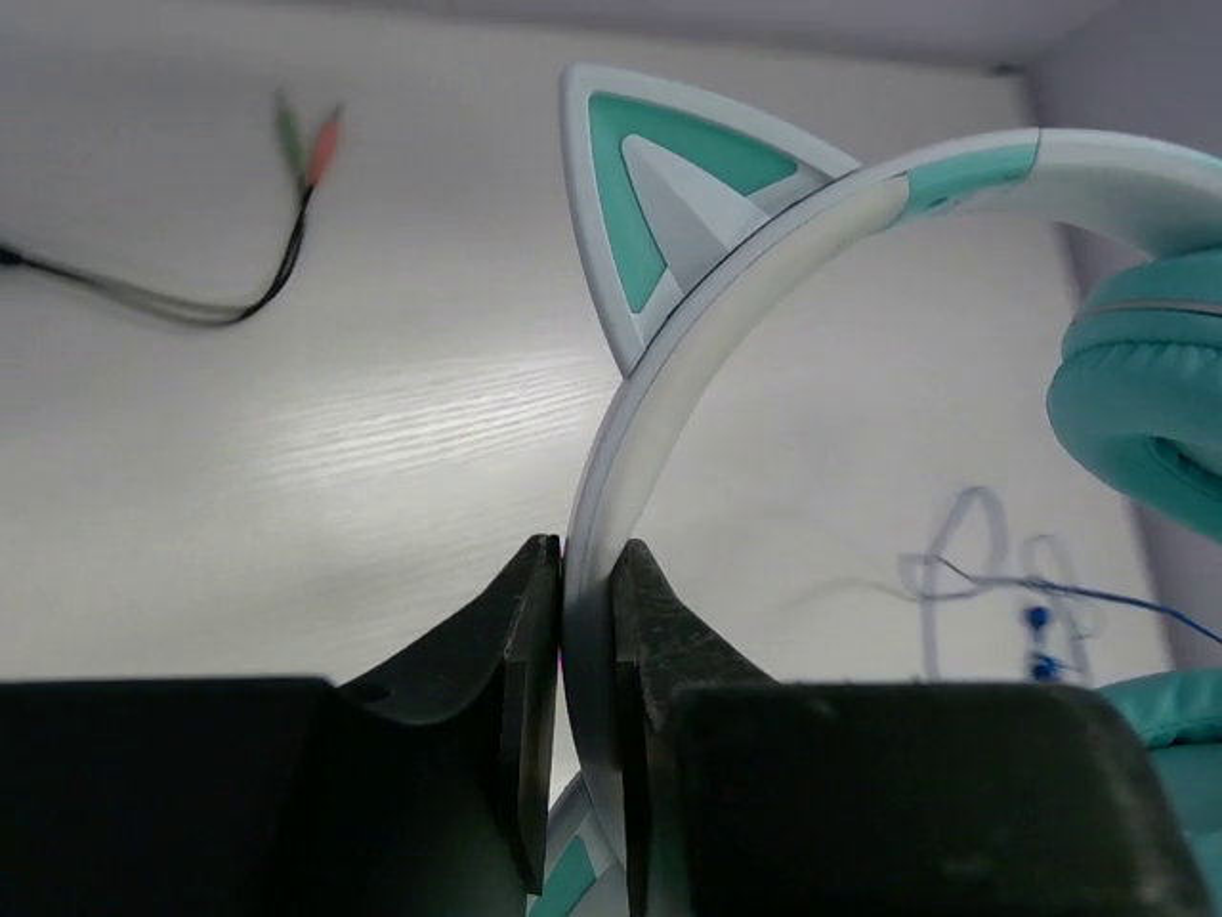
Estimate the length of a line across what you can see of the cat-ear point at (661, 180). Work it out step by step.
Actual size ≈ 4.1 cm
Edges: (566, 73), (726, 253)
Size in pixels = sqrt((726 - 566)^2 + (253 - 73)^2) = 241 px
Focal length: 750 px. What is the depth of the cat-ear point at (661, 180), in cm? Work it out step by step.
Depth = focal length * actual size / size in pixels = 750 * 4.1 / 241 = 12.8 cm
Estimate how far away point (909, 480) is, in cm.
53.7
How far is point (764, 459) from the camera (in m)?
0.48
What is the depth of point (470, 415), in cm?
39.1
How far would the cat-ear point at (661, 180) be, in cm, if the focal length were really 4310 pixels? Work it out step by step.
Depth = focal length * actual size / size in pixels = 4310 * 4.1 / 241 = 73.3 cm
